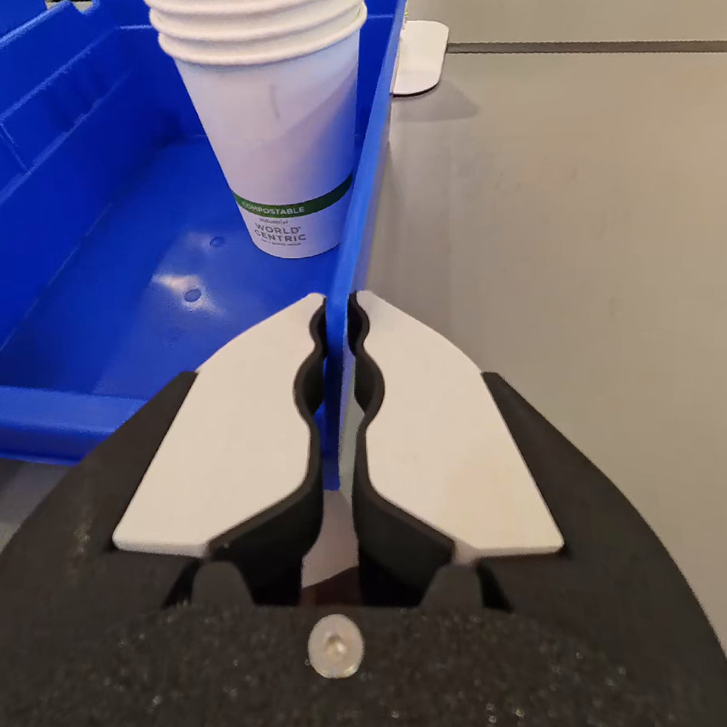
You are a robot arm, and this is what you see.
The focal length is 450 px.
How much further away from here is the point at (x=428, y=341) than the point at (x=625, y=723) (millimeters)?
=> About 57 mm.
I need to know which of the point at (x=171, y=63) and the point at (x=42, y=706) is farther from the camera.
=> The point at (x=171, y=63).
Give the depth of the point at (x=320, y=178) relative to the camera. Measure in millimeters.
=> About 215 mm.
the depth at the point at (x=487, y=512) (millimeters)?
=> About 70 mm.
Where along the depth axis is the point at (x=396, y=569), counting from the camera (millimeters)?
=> About 76 mm.
